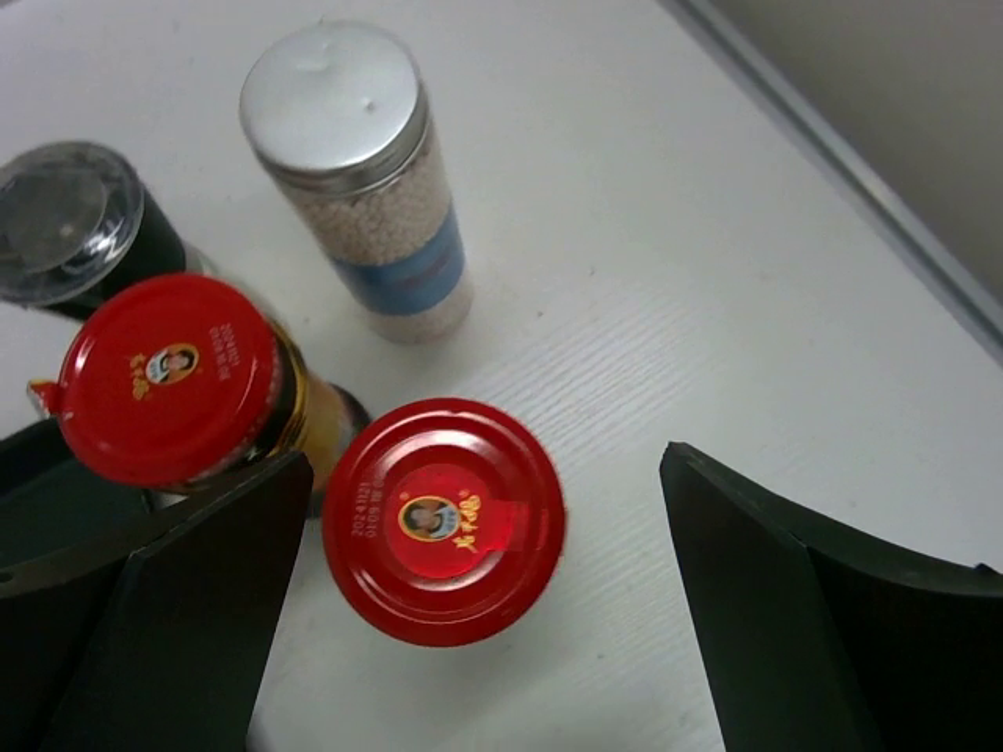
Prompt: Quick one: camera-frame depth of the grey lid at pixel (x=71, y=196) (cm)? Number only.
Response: 20.4

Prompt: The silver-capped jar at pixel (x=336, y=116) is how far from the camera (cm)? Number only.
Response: 18.6

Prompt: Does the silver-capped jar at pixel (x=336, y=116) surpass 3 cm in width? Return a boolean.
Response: true

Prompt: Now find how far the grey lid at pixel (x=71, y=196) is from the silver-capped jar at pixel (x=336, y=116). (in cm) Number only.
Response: 9.8

